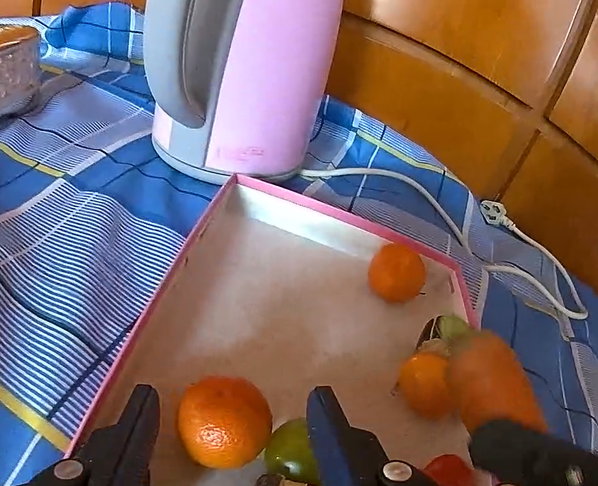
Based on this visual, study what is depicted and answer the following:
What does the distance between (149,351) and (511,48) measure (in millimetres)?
495

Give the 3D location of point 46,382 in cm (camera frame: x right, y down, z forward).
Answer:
(-11.1, 6.0, 13.9)

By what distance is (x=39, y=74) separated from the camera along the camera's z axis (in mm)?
329

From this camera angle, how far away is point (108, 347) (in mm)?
168

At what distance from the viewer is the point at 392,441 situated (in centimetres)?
18.3

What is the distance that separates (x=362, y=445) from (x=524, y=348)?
28.3 centimetres

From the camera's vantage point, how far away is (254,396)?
0.469 feet

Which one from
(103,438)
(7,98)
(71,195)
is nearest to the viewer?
(103,438)

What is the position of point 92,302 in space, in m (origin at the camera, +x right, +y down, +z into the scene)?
(-0.108, 0.030, 0.184)

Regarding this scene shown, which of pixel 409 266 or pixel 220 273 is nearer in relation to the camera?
pixel 220 273

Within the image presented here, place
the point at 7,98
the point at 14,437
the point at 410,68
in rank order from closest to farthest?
the point at 14,437
the point at 7,98
the point at 410,68

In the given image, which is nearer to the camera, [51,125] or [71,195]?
[71,195]

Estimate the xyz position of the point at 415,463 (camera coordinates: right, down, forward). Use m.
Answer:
(0.066, 0.112, 0.176)

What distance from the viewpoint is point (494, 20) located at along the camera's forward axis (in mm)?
374

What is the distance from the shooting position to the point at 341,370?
0.682ft

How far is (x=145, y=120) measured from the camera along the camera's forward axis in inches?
14.39

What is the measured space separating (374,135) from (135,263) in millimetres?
341

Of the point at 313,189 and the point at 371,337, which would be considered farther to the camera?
the point at 313,189

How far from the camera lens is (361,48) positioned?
437 mm

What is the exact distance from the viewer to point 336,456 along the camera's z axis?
8.4 centimetres

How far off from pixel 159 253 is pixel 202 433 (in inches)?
5.28

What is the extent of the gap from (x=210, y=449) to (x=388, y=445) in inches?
3.99

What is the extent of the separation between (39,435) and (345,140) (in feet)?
1.450
